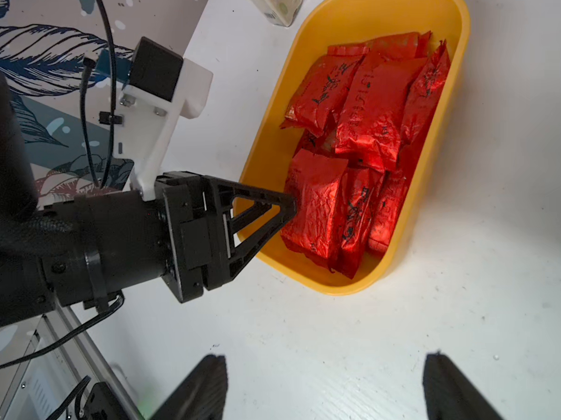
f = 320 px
Q: how far are the fingertips from the shallow yellow-orange plastic storage box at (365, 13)? Answer in cm. Number only.
Answer:
29.1
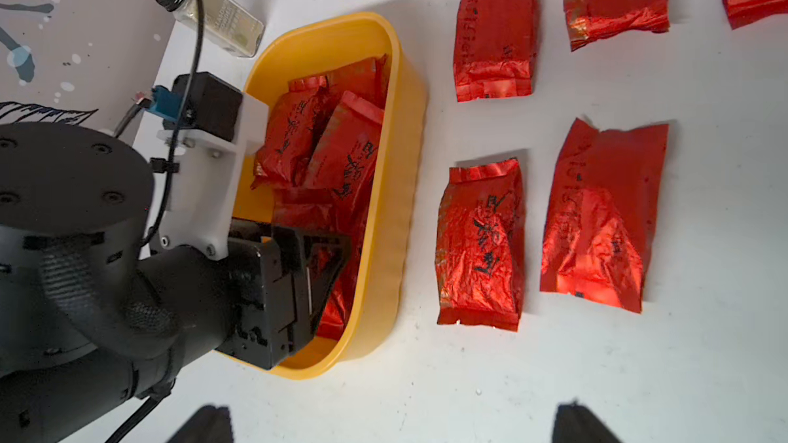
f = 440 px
Q: how far are the fingertips from the shallow yellow-orange plastic storage box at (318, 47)? Answer in cm. Number only.
Answer:
33.0
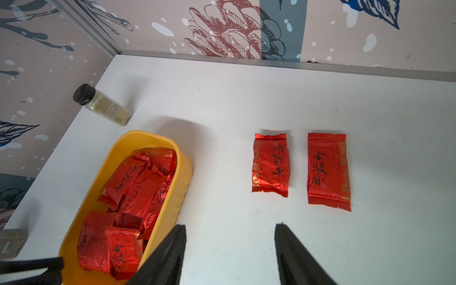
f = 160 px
Q: how far are the fingertips from the spice jar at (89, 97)? Answer in cm. Number only.
Answer:
39.4
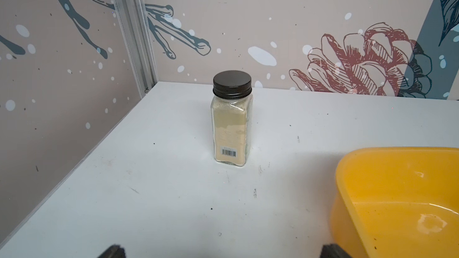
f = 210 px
Q: how far are the fingertips from the spice jar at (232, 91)? Answer in cm. Number only.
Answer:
14.8
